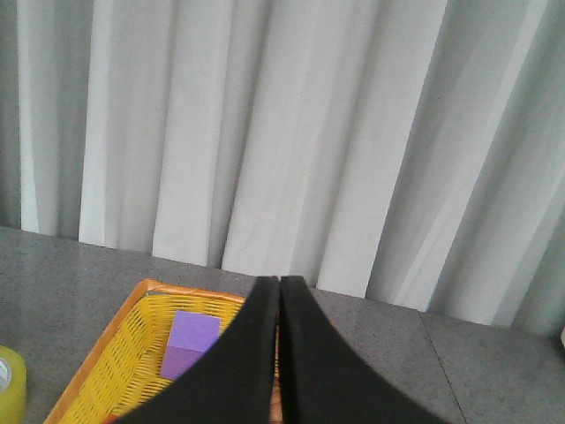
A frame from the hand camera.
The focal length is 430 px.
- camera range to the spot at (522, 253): 775 millimetres
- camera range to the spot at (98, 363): 478 millimetres
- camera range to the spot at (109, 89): 687 millimetres
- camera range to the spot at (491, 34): 639 millimetres
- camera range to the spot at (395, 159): 703 millimetres
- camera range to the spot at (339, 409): 59 millimetres
